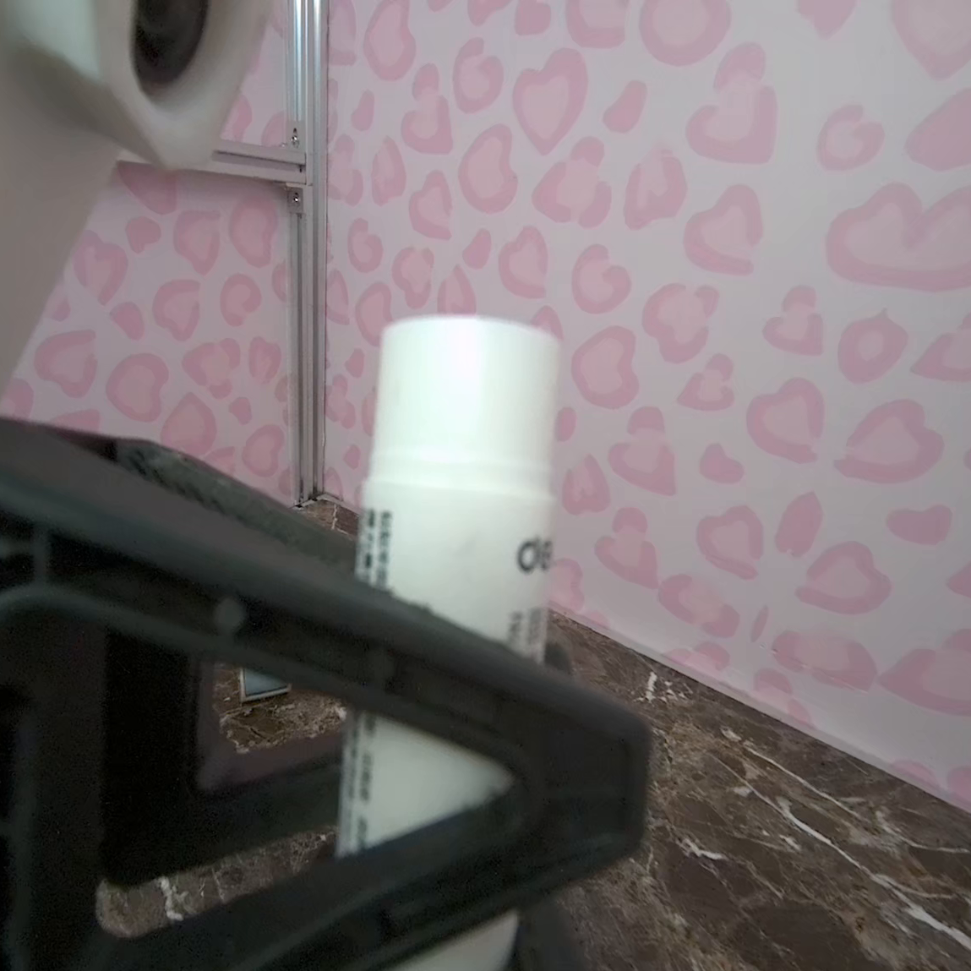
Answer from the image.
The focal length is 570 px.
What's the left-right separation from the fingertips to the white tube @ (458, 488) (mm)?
6 millimeters to the right
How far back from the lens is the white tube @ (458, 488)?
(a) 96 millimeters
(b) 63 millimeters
b
